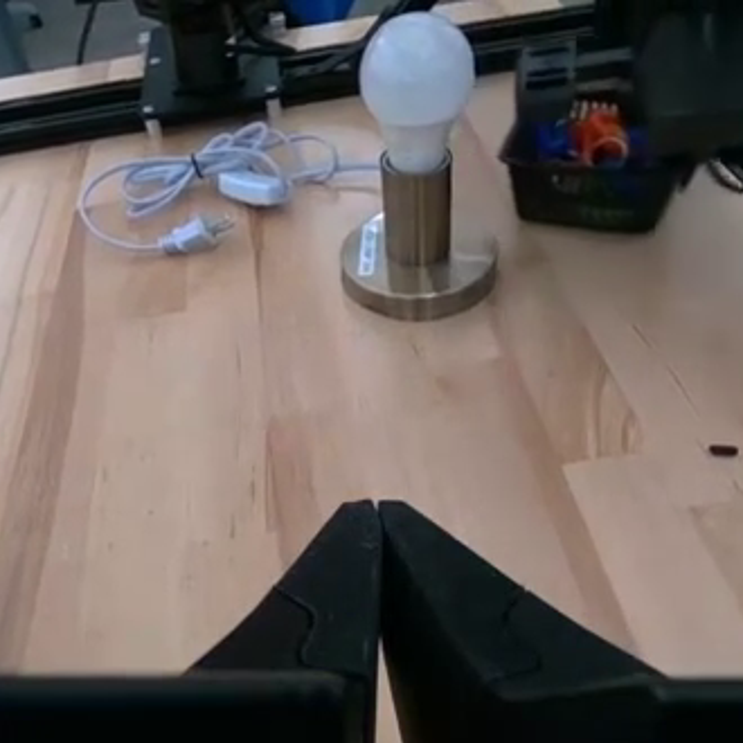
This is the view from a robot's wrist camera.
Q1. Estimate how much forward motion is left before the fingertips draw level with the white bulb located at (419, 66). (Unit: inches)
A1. approximately 12.0 inches

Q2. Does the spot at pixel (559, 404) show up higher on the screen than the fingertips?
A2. yes

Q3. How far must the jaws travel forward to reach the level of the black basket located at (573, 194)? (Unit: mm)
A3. approximately 380 millimetres

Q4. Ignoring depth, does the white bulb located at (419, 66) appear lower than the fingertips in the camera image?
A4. no

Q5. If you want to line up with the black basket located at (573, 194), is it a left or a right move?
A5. right

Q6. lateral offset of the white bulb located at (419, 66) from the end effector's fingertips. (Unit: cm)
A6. 4.3 centimetres right

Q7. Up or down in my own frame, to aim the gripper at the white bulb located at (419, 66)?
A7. up

